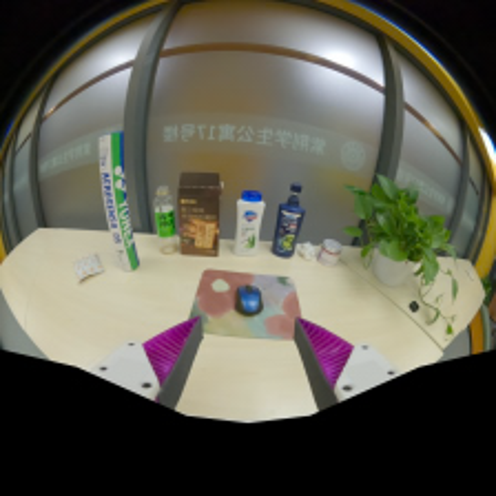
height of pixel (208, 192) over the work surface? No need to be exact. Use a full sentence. Measured up from the work surface, pixel (208, 192) is at 207 mm.
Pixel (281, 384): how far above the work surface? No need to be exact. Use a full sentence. Relative to the work surface, the height of pixel (281, 384) is 0 mm.
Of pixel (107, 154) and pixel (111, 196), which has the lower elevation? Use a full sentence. The one that's lower is pixel (111, 196).
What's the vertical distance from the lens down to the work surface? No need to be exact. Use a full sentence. The camera is 360 mm above the work surface.
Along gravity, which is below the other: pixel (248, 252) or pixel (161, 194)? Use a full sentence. Of pixel (248, 252) and pixel (161, 194), pixel (248, 252) is lower.
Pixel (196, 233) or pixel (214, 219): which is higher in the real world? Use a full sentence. Of pixel (196, 233) and pixel (214, 219), pixel (214, 219) is higher.
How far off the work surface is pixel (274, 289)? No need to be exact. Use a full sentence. Relative to the work surface, the height of pixel (274, 289) is 0 mm.
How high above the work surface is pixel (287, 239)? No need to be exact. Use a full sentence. Pixel (287, 239) is 75 mm above the work surface.
